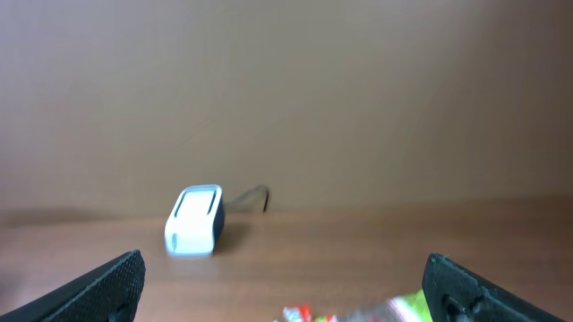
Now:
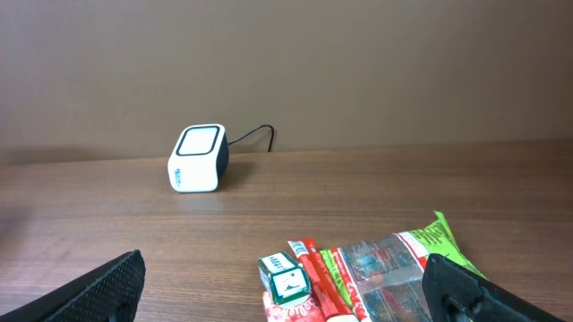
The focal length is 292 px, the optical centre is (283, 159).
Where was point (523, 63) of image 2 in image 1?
[496, 130]
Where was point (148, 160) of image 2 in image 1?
[144, 221]
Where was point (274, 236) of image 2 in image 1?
[269, 303]
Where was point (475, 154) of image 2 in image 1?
[463, 213]
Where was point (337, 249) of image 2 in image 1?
[333, 317]
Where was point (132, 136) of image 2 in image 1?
[130, 197]
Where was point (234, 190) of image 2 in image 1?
[229, 254]
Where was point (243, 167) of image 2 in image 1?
[239, 229]
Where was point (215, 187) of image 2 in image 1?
[211, 251]
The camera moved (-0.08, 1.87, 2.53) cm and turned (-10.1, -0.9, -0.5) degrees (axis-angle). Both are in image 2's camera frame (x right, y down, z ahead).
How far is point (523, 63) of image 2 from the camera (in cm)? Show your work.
Same point in image 1: (496, 130)
Lens distortion: small
With the camera's turn undone = (496, 130) rotated by (10.1, 0.9, 0.5) degrees = (511, 78)
Disparity in y = 78 − 63 = 15 px
Pixels from centre = 78 − 159 = -81 px
Depth = (focal length × move down − pixels from centre × move ahead) ÷ disparity = (292 × 1.87 − (-81) × 2.53) ÷ 15 = (546.04 − (-204.93)) ÷ 15 = 750.97 ÷ 15 = 50.1 cm
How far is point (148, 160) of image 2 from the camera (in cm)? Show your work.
Same point in image 1: (144, 221)
Lens distortion: small
With the camera's turn undone = (144, 221) rotated by (10.1, 0.9, 0.5) degrees = (152, 167)
Disparity in y = 167 − 160 = 7 px, too small to triangulate
Estimated depth ≈ 67.8 cm
